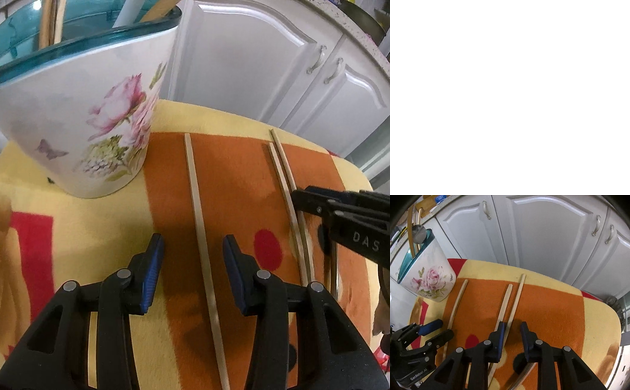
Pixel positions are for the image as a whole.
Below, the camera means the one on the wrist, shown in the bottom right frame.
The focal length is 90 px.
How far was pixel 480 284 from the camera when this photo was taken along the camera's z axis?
6.49 inches

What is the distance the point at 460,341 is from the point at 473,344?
0.03 m

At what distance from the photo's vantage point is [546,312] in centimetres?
12.8

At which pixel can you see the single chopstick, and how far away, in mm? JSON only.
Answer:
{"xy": [457, 303], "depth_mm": 153}

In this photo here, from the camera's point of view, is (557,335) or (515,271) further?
(515,271)

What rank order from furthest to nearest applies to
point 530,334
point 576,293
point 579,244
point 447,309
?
point 579,244, point 447,309, point 576,293, point 530,334

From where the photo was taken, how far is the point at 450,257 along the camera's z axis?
1.866ft

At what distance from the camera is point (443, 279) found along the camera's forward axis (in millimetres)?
141

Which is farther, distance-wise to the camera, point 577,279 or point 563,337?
point 577,279

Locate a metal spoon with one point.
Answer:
(418,234)

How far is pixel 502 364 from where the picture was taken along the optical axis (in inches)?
4.26

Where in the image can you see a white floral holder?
(429, 279)

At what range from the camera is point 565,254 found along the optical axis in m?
0.34

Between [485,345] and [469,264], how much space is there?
19.6 centimetres

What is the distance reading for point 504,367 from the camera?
10.6 cm

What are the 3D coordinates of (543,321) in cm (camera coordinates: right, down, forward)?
(4.7, 2.9, 12.5)

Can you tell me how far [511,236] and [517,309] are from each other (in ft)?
1.32

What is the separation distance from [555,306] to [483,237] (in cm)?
51.8

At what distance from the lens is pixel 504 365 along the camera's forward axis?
0.11 meters

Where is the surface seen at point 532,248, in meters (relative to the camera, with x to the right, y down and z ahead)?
(0.106, -0.265, 0.401)
